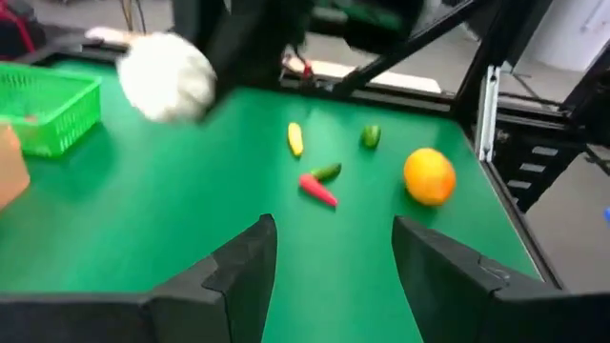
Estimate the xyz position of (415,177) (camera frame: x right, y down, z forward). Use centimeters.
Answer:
(12.5, 0.4, 35.9)

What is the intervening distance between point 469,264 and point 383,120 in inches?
18.69

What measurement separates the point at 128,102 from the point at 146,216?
24.1 cm

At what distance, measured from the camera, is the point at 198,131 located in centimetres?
43.1

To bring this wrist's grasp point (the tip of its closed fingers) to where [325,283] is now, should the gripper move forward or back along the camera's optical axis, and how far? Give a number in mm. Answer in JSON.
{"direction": "forward", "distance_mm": 173}

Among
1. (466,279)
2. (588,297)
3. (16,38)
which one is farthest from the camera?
(16,38)

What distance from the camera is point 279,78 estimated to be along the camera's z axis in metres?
0.549

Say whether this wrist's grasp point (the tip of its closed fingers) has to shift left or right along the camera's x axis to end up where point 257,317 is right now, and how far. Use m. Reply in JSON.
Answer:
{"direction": "left", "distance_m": 0.023}

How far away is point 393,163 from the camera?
1.422 feet

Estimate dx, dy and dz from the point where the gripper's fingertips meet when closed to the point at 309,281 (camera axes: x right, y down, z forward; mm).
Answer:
(-9, 79, 173)

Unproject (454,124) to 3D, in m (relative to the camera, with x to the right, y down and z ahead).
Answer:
(0.260, -0.089, 0.546)

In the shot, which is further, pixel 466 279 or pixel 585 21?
pixel 585 21

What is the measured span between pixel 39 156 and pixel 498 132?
2.270ft

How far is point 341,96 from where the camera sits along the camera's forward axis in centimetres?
55.1

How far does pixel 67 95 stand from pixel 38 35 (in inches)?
97.34

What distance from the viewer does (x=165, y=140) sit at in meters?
0.408

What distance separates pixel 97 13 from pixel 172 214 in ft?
12.194

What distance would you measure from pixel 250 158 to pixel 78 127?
0.212 m

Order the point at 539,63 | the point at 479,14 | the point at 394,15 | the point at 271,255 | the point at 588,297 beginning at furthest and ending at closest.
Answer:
1. the point at 539,63
2. the point at 479,14
3. the point at 394,15
4. the point at 271,255
5. the point at 588,297

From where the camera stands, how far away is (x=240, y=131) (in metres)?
0.444

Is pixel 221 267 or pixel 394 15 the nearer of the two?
pixel 221 267

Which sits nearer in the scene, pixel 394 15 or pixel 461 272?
pixel 461 272

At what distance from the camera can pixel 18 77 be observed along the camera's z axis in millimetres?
398

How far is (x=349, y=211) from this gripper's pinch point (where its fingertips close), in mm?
250

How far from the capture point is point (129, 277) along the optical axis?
26.2cm

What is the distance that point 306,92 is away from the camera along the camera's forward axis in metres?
0.549

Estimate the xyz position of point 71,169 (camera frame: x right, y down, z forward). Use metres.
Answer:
(-0.268, -0.006, 0.347)
